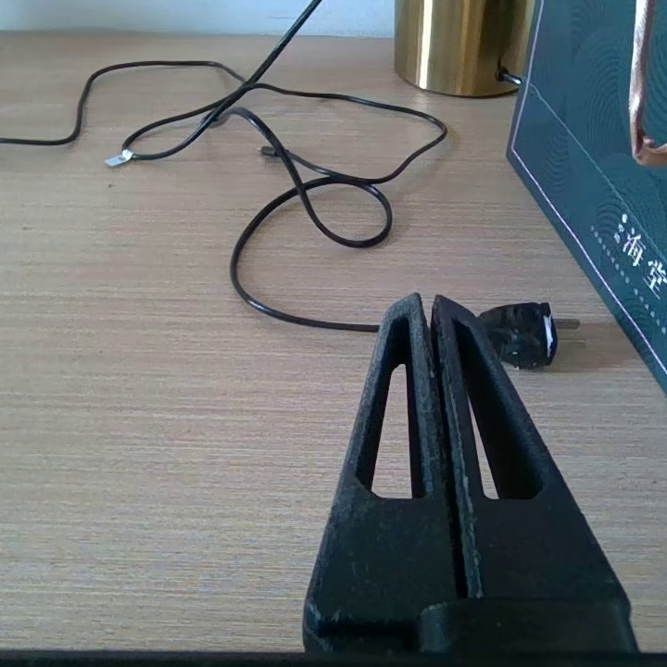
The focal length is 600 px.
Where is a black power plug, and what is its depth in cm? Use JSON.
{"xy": [524, 334], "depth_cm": 26.9}
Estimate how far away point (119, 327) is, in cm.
29.4
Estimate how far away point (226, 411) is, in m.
0.260
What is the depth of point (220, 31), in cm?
53.3
